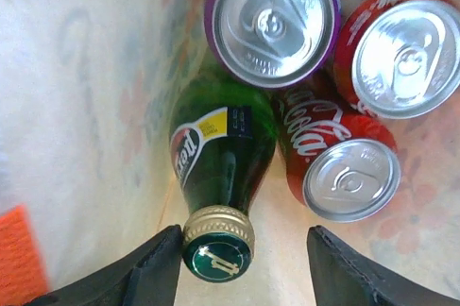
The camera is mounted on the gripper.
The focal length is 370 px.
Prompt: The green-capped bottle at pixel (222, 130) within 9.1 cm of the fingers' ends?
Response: Yes.

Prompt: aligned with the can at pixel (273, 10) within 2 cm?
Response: No.

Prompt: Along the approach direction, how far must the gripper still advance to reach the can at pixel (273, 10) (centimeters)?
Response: 7.8

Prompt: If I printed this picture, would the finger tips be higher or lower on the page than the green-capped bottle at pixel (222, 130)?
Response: Lower.

